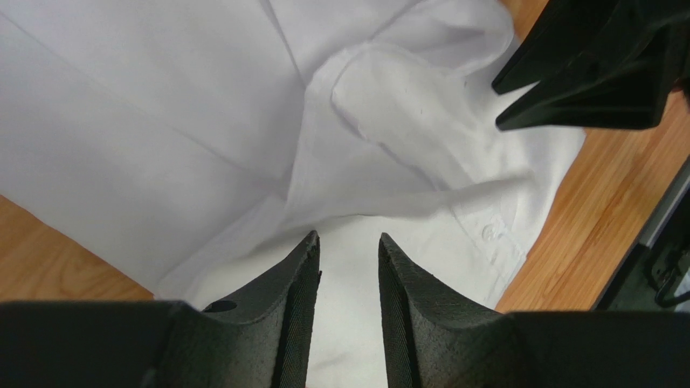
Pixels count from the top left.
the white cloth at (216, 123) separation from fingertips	4.0 inches
